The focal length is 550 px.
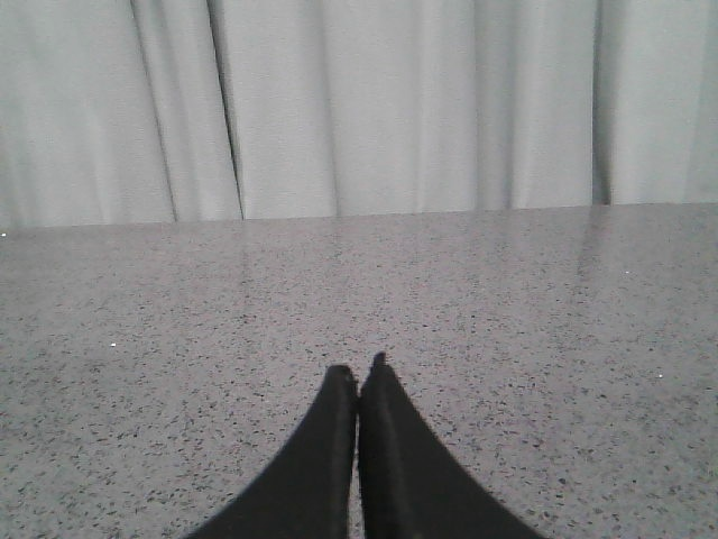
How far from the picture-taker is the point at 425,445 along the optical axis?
0.270 ft

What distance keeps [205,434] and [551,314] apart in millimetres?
237

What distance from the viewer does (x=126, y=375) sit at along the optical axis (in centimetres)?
31.7

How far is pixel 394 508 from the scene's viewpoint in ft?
0.220

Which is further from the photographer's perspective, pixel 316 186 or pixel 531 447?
pixel 316 186

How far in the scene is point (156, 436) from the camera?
10.46 inches

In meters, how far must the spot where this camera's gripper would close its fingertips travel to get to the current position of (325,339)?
0.238

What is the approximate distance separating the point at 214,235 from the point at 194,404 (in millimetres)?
294

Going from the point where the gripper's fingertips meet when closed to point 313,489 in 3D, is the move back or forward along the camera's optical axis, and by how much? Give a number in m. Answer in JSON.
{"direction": "back", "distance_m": 0.046}

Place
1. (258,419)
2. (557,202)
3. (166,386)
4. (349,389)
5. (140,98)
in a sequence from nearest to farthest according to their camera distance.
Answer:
(349,389) < (258,419) < (166,386) < (140,98) < (557,202)

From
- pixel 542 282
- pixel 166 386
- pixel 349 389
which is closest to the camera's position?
pixel 349 389

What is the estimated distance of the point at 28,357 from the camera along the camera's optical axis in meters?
0.340

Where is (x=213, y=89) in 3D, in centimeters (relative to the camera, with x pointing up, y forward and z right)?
(16.0, 56.3, -14.8)

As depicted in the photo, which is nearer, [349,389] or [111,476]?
[349,389]

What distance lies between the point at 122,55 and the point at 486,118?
1.255ft

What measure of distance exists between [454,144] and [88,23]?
0.382 m

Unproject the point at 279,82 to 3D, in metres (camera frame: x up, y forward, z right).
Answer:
(0.167, 0.563, -0.081)

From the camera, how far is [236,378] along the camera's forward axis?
1.019 feet

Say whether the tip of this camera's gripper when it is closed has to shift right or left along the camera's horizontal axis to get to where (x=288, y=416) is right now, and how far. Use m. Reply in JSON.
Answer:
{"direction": "left", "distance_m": 0.035}

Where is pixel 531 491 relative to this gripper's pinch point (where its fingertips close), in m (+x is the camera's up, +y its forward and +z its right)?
(-0.067, 0.112, 0.070)

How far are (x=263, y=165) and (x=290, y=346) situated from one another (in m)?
0.293

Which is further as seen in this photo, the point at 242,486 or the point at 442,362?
the point at 442,362

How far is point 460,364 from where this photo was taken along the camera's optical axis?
1.055 ft

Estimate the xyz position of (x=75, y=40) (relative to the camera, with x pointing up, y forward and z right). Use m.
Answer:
(0.200, 0.542, -0.276)

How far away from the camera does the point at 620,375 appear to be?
307 mm

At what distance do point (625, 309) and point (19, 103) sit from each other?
588mm

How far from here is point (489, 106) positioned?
2.014 feet
